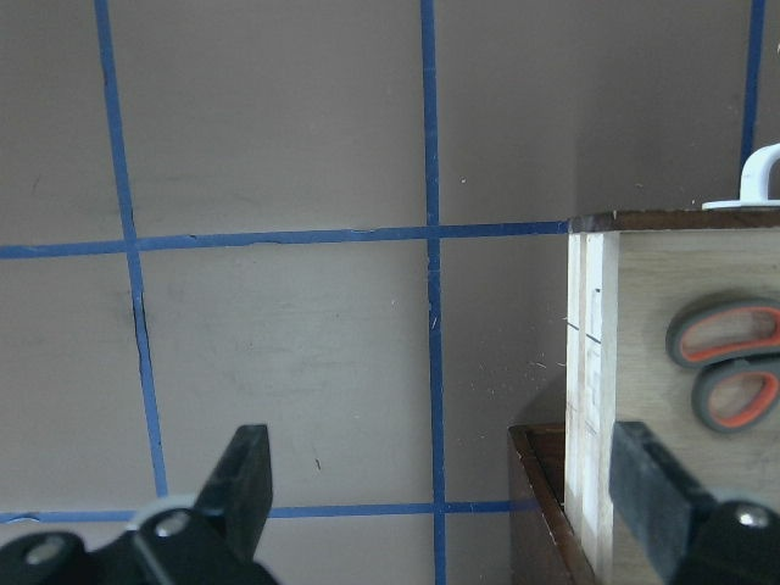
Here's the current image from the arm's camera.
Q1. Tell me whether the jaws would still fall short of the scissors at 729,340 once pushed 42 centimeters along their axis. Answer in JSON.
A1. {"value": false}

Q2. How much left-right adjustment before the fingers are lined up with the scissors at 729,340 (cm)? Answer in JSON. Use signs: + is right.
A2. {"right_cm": 17.8}

